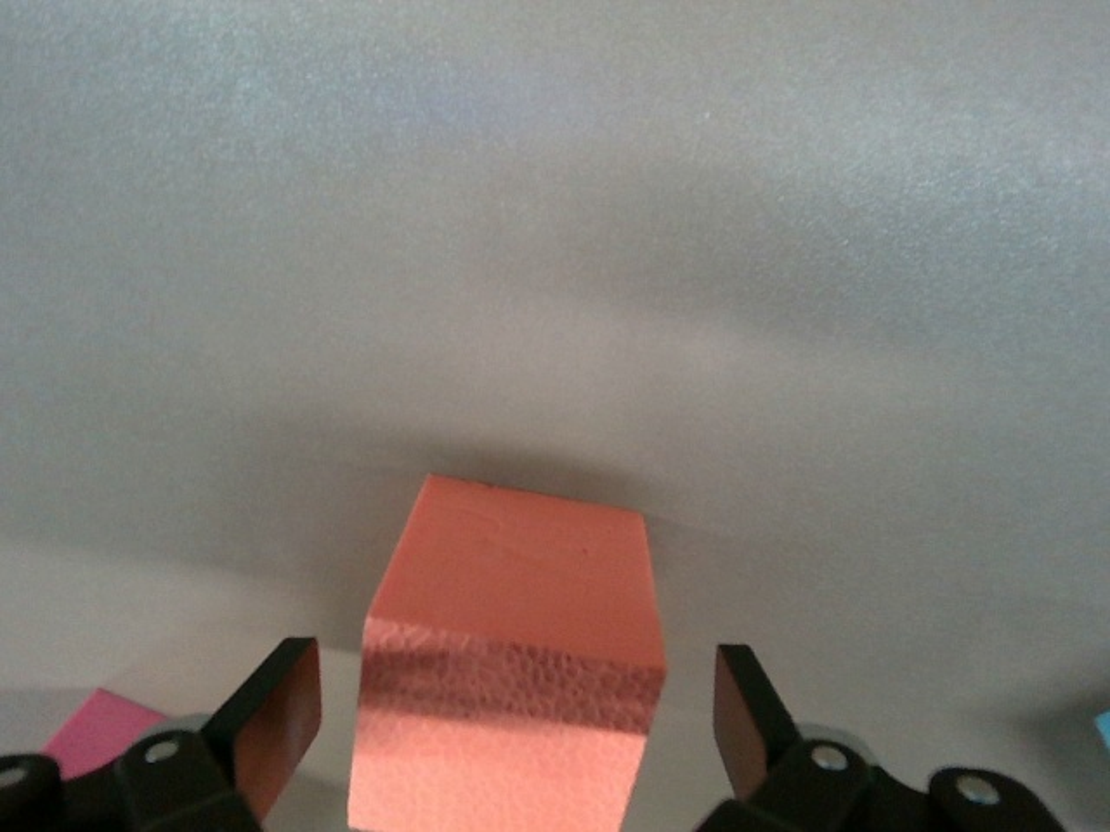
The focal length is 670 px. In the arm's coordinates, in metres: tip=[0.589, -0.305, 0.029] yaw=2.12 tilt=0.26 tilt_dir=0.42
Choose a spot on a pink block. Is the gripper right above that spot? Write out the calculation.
Pink block: at (514, 668)
Where the gripper would land: (518, 677)
Gap right in the image ≈ 0.003 m
Gap up in the image ≈ 0.026 m
Image right, in the arm's axes = (cos(yaw), sin(yaw)) = (cos(2.12), sin(2.12)) = (-0.522, 0.853)
Image up, in the arm's axes = (-sin(yaw), cos(yaw)) = (-0.853, -0.522)
Move = gap right × image right + gap up × image up = 0.003 × (-0.522, 0.853) + 0.026 × (-0.853, -0.522) = (-0.024, -0.011) m
Target = tip + move = (0.589, -0.305) + (-0.024, -0.011) = (0.565, -0.316) m
Distance to move = √((-0.024)² + (-0.011)²) = 0.026 m
Lined up (within 0.02 m)? 0.026 ≥ 0.02, so no
